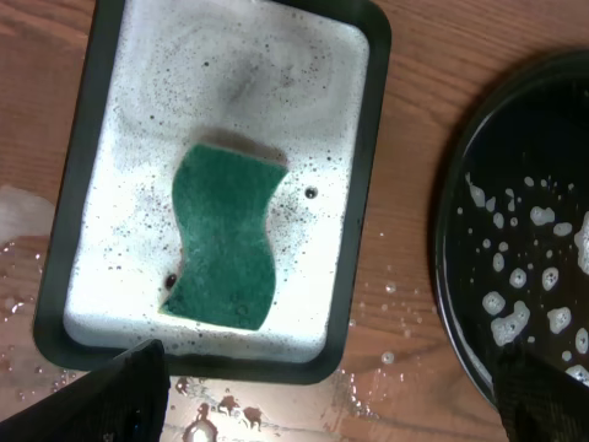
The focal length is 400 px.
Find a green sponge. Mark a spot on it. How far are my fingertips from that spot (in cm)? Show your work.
Where the fingertips would meet: pixel (327, 363), depth ≈ 9.5 cm
Green sponge: pixel (225, 240), depth ≈ 25.8 cm
Forward = object depth − fingertip depth = 25.8 − 9.5 = 16.3 cm
Right of the fingertips ≈ -6.8 cm
Down from the fingertips ≈ -2.2 cm
Straight-line distance = √(forward² + right² + down²) = √(16.3² + (-6.8)² + (-2.2)²) = 17.8 cm
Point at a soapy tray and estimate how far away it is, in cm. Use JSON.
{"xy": [97, 184], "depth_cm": 25.7}
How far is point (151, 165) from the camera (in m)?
0.267
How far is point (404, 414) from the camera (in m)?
0.326
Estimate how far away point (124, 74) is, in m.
0.262
